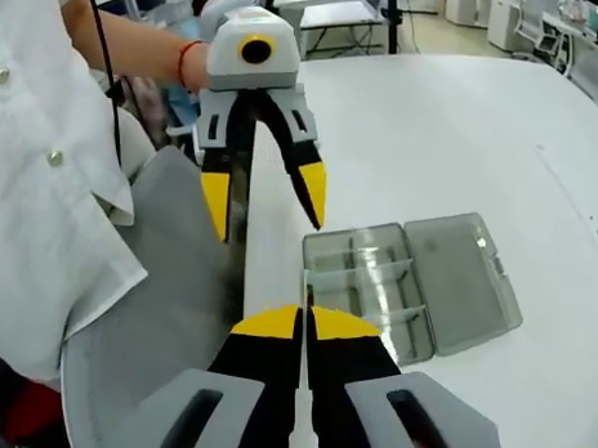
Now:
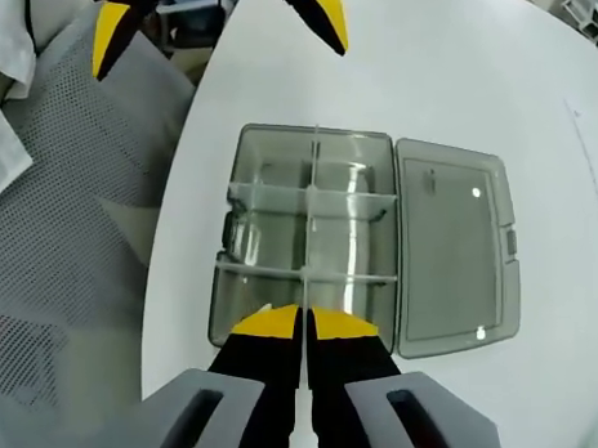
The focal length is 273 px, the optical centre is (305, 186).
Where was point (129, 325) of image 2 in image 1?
hidden
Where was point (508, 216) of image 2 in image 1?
[492, 249]
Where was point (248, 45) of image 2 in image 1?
[276, 171]
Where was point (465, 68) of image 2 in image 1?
[441, 149]
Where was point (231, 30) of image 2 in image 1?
[258, 159]
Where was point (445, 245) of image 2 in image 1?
[451, 281]
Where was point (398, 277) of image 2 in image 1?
[425, 307]
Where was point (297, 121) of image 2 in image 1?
[330, 226]
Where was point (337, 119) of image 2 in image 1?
[358, 218]
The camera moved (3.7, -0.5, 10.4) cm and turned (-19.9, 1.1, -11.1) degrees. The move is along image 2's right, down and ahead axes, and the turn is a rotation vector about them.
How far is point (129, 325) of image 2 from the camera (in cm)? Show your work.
Match in image 1: hidden, so can't triangulate
Depth ≈ 18.4 cm
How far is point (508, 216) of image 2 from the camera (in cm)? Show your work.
Match in image 1: (492, 249)
Lens distortion: too large to triangulate
Depth ≈ 18.8 cm
